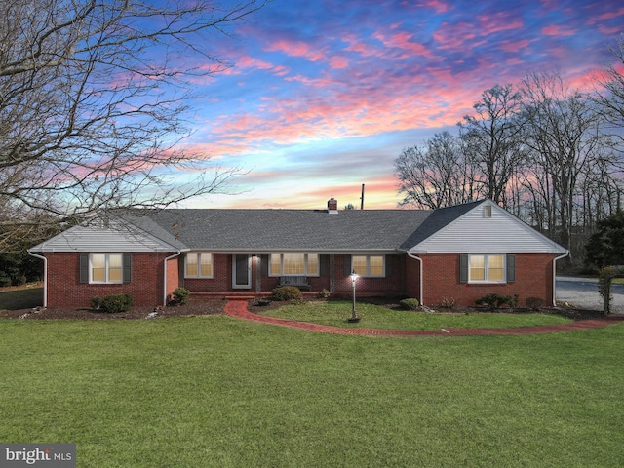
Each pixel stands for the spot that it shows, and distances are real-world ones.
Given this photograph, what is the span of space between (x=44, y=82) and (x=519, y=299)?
69.6 feet

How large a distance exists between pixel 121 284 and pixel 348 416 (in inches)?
634

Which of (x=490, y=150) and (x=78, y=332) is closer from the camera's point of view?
(x=78, y=332)

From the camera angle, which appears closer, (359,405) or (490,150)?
(359,405)

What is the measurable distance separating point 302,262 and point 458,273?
26.8ft

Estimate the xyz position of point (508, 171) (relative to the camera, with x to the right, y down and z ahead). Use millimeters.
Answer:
(20632, -6604, 45125)

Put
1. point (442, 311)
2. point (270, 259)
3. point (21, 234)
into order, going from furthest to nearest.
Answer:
point (270, 259), point (442, 311), point (21, 234)

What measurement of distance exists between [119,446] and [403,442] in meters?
4.24

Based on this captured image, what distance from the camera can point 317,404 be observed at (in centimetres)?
809

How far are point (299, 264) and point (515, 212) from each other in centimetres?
3622

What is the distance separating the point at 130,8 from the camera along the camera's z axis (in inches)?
213

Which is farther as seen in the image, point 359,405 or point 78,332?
point 78,332

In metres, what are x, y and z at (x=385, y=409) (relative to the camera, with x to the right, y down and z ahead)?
(1.35, 3.20, 7.87)

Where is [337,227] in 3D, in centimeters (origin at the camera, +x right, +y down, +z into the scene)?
(152, -37, 2527)

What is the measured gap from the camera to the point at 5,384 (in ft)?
30.4

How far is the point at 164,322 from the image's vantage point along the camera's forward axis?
1728 cm

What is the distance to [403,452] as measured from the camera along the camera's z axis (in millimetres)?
6191

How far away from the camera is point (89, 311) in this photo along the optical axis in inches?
763

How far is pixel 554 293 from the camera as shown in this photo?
21.2 metres

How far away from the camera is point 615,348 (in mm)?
13367

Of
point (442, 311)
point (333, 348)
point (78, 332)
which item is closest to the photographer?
point (333, 348)

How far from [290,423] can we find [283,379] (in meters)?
2.45

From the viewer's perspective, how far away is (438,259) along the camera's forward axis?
68.8 ft
